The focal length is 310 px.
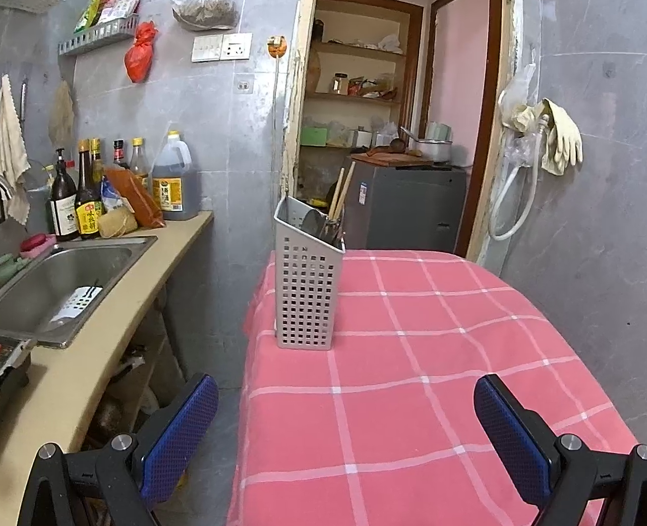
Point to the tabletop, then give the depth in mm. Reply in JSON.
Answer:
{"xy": [427, 440], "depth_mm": 246}

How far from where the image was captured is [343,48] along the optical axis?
1.84m

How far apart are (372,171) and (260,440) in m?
1.22

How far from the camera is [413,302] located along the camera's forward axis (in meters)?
0.51

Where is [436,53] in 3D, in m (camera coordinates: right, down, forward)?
(0.709, -1.404, 1.617)

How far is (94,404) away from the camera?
25.2 cm

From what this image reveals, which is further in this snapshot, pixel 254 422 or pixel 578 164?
pixel 578 164

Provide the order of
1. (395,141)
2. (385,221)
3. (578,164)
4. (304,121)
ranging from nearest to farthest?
1. (578,164)
2. (385,221)
3. (395,141)
4. (304,121)

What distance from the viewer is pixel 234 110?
0.80 meters

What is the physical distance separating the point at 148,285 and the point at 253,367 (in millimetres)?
266

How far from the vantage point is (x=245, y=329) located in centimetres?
70.2

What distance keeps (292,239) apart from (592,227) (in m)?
0.87

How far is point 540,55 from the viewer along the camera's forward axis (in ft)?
2.43

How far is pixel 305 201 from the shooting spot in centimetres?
218.1

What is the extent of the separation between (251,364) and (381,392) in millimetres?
172

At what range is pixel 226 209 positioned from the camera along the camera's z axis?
915 mm

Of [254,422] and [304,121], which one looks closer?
[254,422]

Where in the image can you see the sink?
(64, 279)

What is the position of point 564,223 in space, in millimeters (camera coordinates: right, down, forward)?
(757, -142, 767)
